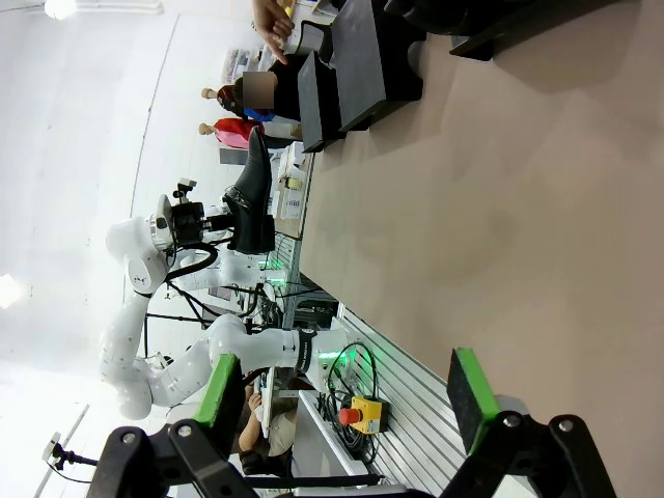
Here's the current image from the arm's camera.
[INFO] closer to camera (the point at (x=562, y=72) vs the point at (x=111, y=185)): the point at (x=562, y=72)
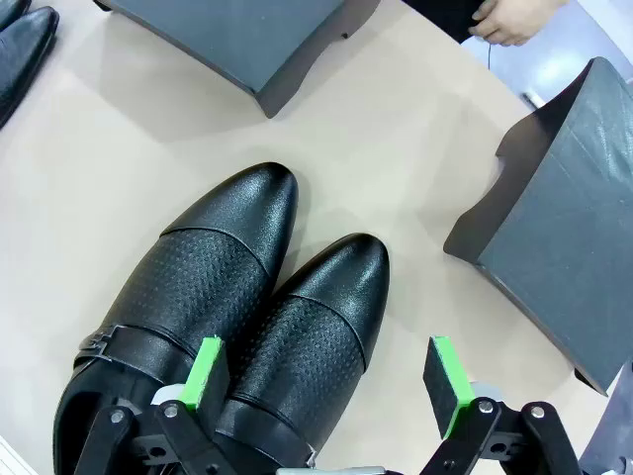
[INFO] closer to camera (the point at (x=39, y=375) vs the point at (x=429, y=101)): the point at (x=39, y=375)
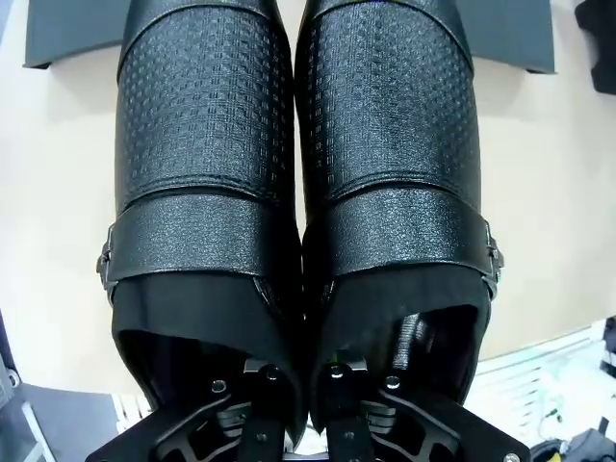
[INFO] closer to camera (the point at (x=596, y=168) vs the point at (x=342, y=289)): the point at (x=342, y=289)
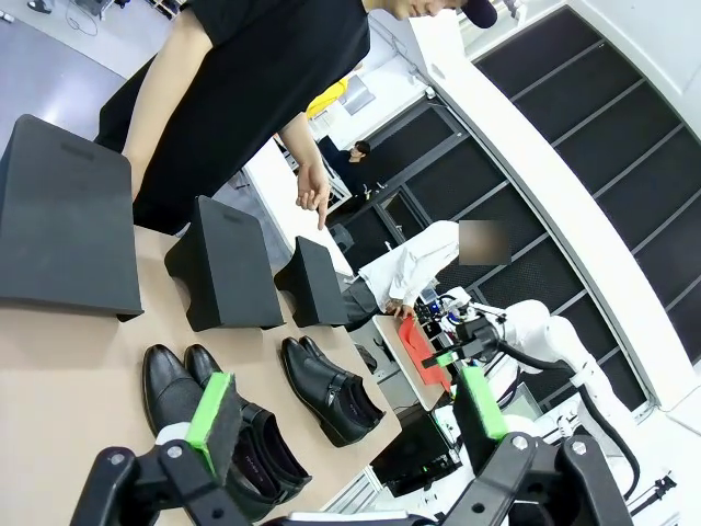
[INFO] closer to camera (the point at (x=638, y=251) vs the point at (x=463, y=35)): the point at (x=638, y=251)
